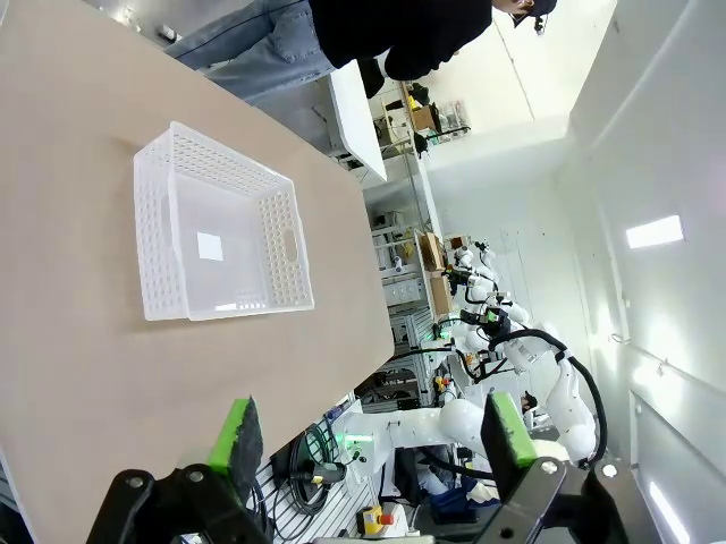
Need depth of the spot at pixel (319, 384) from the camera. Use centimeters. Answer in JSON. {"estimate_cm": 74}
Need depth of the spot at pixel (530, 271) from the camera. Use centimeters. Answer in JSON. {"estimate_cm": 454}
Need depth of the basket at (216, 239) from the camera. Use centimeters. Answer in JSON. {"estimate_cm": 54}
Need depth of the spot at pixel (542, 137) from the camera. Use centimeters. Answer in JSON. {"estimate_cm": 398}
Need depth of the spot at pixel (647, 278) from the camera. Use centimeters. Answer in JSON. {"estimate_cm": 292}
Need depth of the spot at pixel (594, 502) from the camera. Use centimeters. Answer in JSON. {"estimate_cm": 7}
